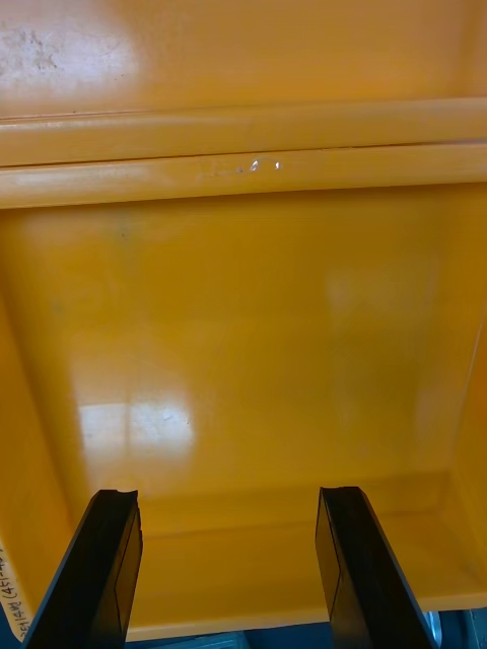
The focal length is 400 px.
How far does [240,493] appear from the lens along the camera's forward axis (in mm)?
306

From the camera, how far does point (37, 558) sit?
0.864ft

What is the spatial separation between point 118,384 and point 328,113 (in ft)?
0.66

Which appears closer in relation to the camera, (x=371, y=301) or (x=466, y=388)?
(x=371, y=301)

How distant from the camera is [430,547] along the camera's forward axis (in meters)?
0.30

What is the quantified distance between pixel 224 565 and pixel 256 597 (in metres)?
0.03

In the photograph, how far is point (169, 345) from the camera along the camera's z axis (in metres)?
0.25

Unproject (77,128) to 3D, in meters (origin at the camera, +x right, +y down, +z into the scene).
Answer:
(-0.057, -0.068, 0.145)

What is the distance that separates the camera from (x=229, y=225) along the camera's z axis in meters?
0.23

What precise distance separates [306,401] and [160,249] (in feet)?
0.47

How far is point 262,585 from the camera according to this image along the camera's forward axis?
0.934 feet

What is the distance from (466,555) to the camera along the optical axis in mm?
290

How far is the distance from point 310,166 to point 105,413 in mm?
206

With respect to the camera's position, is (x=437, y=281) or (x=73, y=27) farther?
(x=437, y=281)

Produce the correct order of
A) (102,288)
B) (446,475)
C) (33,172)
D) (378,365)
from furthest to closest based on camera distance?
1. (446,475)
2. (378,365)
3. (102,288)
4. (33,172)

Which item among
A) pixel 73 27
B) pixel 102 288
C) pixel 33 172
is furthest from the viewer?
pixel 102 288

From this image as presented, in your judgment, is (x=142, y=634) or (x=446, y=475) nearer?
(x=142, y=634)

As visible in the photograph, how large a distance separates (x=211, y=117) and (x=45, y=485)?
0.26 meters

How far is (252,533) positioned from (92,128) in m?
0.31

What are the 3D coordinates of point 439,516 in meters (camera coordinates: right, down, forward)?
(0.167, 0.163, 0.319)

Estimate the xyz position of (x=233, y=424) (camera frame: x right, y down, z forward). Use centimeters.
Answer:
(0.0, 7.7, 28.0)

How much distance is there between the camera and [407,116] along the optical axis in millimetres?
150

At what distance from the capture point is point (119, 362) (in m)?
0.26
